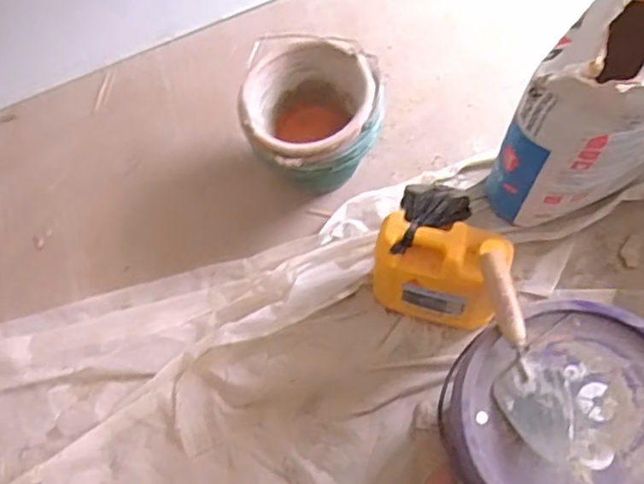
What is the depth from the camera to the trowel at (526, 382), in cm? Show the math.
Edge pixels: (479, 258), (572, 442)
Real size across the line of sight ≈ 26.8 cm
Size in pixels = sqrt((572 - 479)^2 + (442 - 258)^2) = 206 px
Focal length ≈ 600 px
Distance = focal length * real size / size in pixels = 600 * 26.8 / 206 = 78.1 cm
